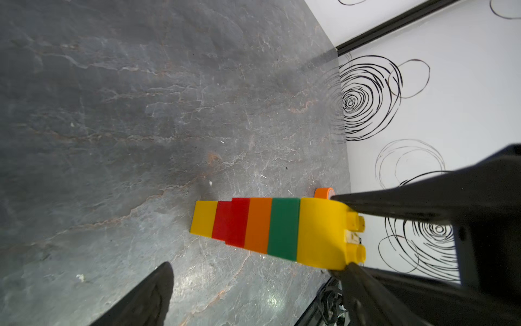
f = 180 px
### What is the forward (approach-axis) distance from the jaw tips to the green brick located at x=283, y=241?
11 mm

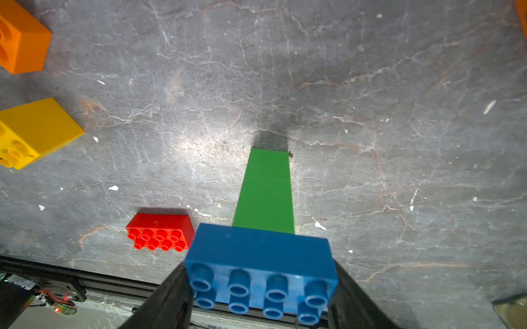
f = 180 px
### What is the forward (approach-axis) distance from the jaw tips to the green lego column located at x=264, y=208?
17 mm

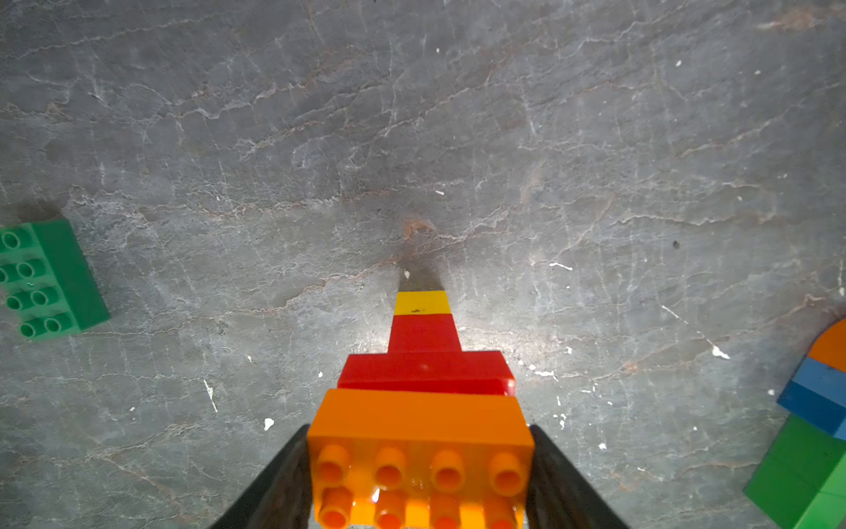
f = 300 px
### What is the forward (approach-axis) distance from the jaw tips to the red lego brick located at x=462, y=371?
20 mm

